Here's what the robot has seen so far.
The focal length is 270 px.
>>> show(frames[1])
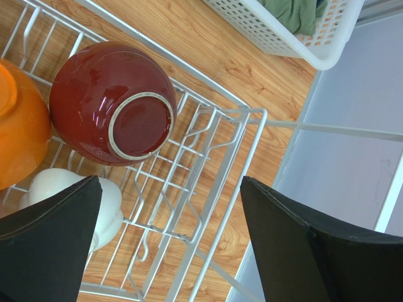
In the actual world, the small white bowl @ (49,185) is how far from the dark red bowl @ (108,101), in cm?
About 9 cm, straight-line.
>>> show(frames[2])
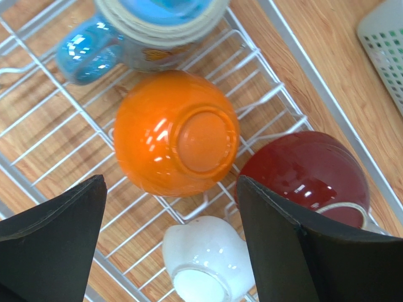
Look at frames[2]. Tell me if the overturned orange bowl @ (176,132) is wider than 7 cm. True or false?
True.
